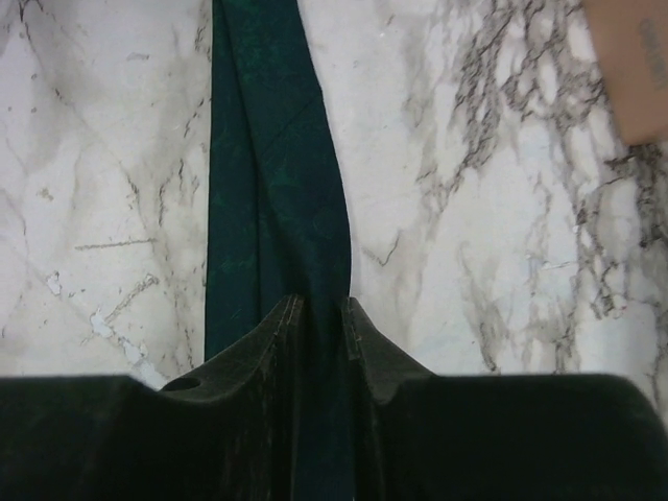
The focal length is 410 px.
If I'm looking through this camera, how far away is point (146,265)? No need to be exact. Close to 7 in.
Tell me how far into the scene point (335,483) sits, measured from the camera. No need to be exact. Its depth is about 6 in.
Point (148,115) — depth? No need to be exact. Roughly 7 in from the viewpoint.
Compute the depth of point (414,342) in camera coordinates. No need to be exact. 7 in, roughly.
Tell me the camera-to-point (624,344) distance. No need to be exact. Maybe 7 in.
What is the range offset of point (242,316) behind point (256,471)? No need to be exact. 4 in behind.
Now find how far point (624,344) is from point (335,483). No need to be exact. They're about 6 in apart.
